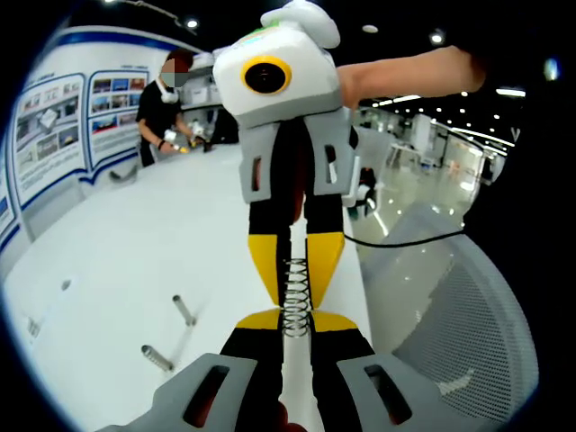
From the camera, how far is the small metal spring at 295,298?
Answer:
4.3 inches, roughly.
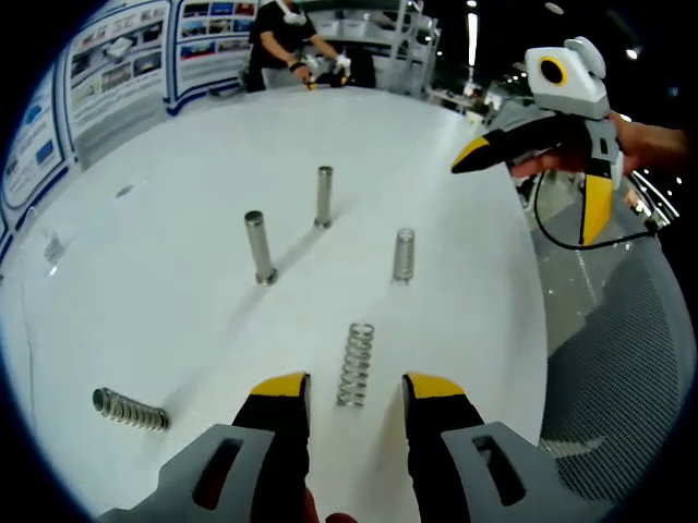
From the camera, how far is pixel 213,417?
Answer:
3.7 inches, roughly.
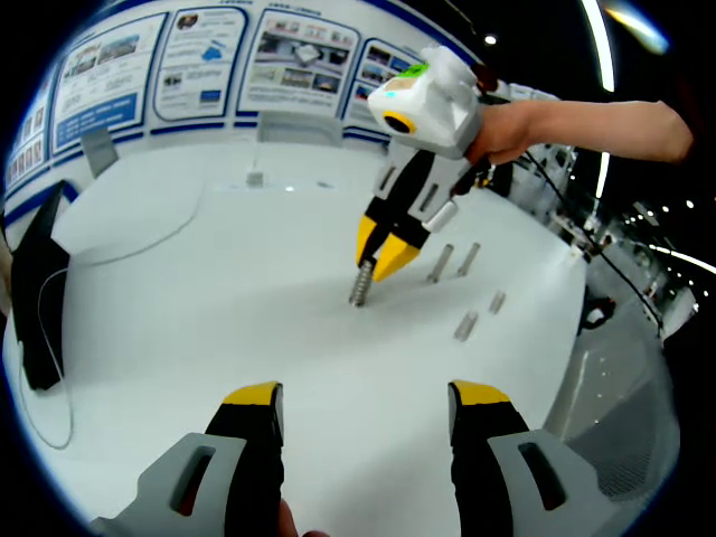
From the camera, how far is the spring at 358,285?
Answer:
9.1 inches, roughly.
